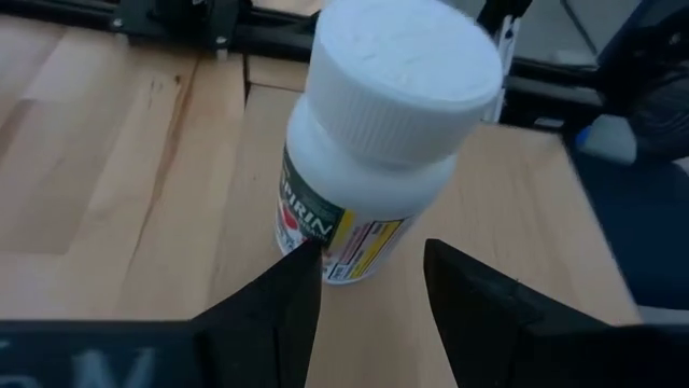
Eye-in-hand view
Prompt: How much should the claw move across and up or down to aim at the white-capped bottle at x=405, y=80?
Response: 0.2 cm right, 5.3 cm up

